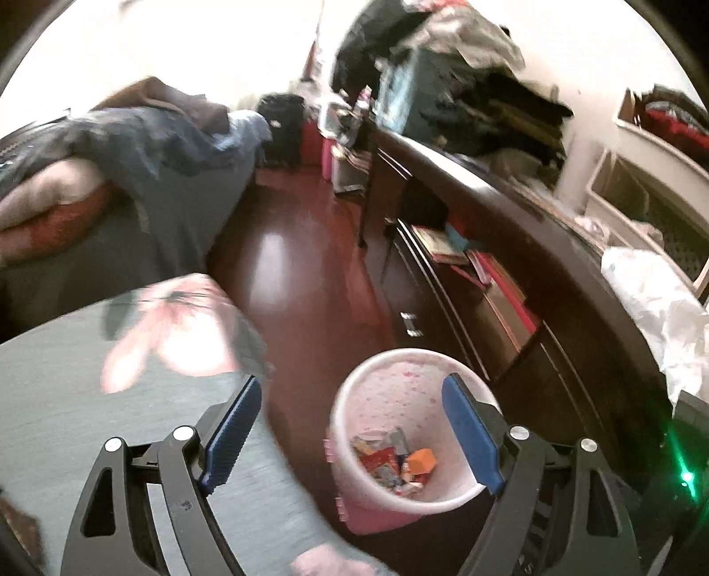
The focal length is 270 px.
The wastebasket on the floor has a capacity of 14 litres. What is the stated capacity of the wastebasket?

The stated capacity of the wastebasket is 14 litres.

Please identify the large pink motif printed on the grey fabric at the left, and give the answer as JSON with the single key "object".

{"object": "flower"}

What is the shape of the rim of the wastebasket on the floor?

Round.

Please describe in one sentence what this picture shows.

The picture shows a cluttered room with a reddish-brown floor, where a two-fingered gripper is positioned near a pale bin holding colourful items, between a grey floral fabric and a dark wooden piece of furniture.

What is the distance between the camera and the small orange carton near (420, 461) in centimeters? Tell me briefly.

The small orange carton near (420, 461) has a depth from the camera of 41.4 centimeters.

